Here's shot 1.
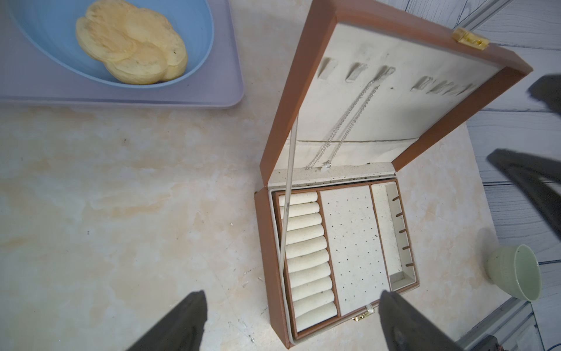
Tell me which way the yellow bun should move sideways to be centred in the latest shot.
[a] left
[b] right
b
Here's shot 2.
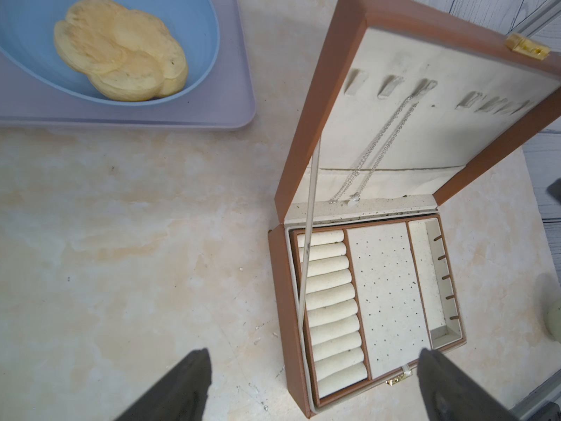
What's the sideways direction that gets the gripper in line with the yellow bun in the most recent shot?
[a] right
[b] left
b
